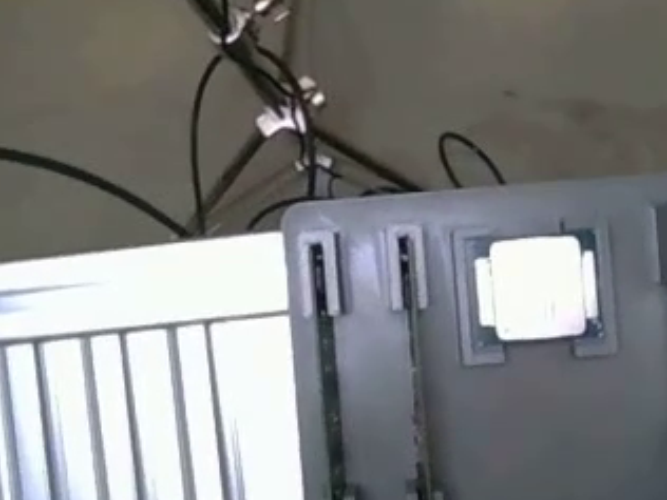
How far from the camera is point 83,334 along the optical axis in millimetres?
377

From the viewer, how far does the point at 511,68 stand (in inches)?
47.94

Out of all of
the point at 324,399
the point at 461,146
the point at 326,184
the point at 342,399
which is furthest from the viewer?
the point at 461,146

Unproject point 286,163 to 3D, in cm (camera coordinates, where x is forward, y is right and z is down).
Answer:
(116.4, -6.6, -12.0)

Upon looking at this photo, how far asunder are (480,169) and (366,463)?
89.3 centimetres

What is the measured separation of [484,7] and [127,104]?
0.544 meters

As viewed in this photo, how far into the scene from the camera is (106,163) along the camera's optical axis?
1244mm

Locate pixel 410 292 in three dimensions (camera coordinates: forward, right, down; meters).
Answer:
(0.338, 0.031, 0.017)

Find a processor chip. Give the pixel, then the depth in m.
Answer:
[535,287], 0.344 m

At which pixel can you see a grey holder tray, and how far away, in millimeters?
[526,469], 354 millimeters

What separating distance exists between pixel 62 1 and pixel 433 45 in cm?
55.7

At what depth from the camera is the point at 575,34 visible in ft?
3.989

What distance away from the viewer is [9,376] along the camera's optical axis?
0.377m

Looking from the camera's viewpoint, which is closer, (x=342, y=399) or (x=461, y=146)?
(x=342, y=399)

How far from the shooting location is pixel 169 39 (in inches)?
49.16

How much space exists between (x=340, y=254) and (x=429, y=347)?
0.056 m

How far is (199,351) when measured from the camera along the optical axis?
37.4 centimetres

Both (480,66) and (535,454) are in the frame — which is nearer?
(535,454)

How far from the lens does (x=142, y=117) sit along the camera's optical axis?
4.084 feet
